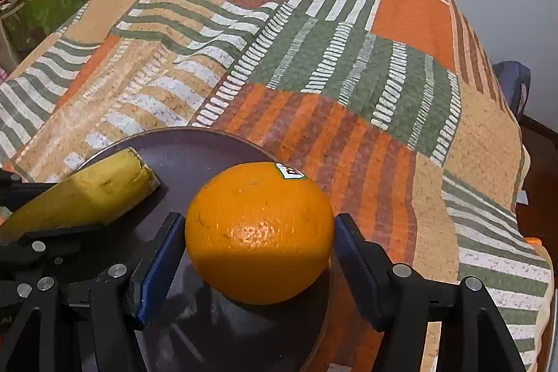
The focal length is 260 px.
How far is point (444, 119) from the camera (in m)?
0.20
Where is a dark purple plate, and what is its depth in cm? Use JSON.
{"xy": [218, 357], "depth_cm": 10.3}
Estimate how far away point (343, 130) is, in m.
0.20
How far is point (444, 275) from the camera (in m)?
0.12
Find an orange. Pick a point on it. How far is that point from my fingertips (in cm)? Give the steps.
Where the fingertips would meet: pixel (259, 226), depth ≈ 12.9 cm
Orange: pixel (259, 229), depth ≈ 9.2 cm
Forward = object depth - fingertip depth = 9.2 - 12.9 = -3.7 cm
Right of the fingertips ≈ -0.1 cm
Down from the fingertips ≈ -0.9 cm
Straight-line distance = √(forward² + right² + down²) = √((-3.7)² + (-0.1)² + (-0.9)²) = 3.8 cm
